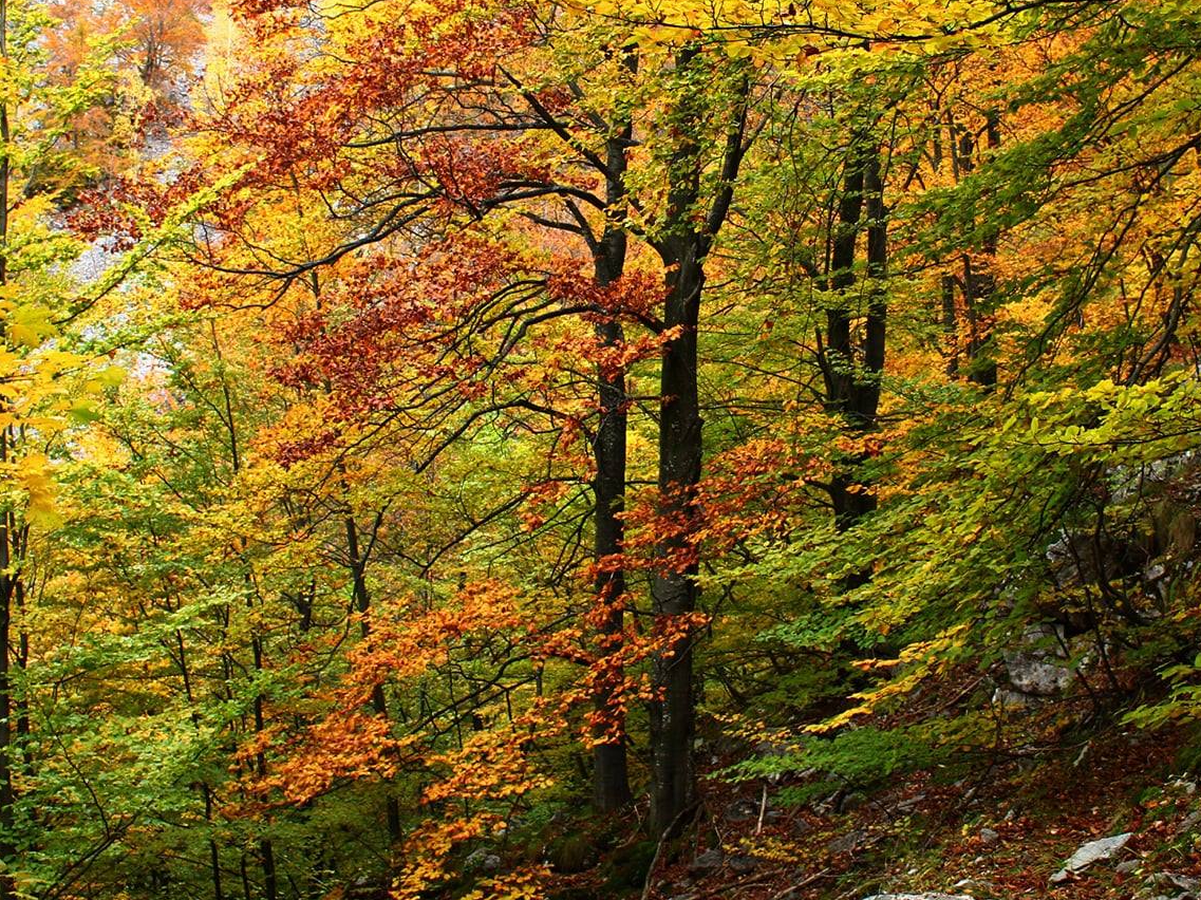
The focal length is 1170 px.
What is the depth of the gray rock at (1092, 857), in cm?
528.5
